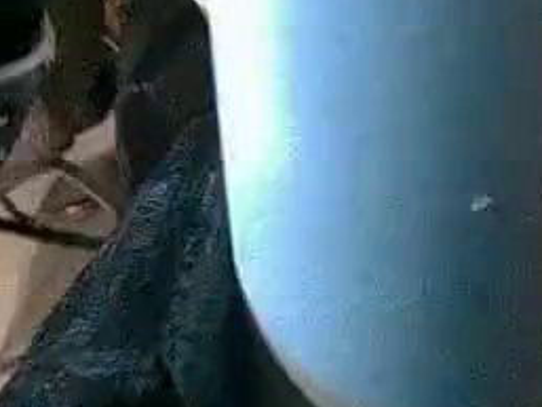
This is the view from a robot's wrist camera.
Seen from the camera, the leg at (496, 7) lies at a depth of 5.3 centimetres.
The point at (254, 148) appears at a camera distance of 6.8 centimetres.
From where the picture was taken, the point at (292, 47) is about 6.1 centimetres away.
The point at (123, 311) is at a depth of 7.1 centimetres.
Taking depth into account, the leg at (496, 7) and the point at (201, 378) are 3.8 centimetres apart.
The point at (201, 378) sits 7.1 centimetres from the camera.
